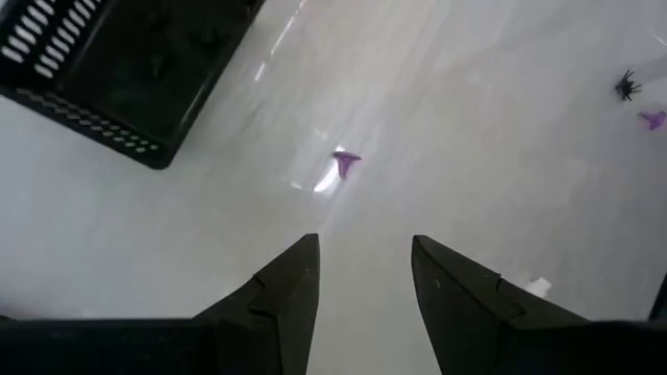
With the black basket @ <115, 63> as reference, camera depth of the black spider @ <626, 89>: farther.
Moving the black spider @ <626, 89> over to the black basket @ <115, 63> requires a horizontal shift in the frame to the left.
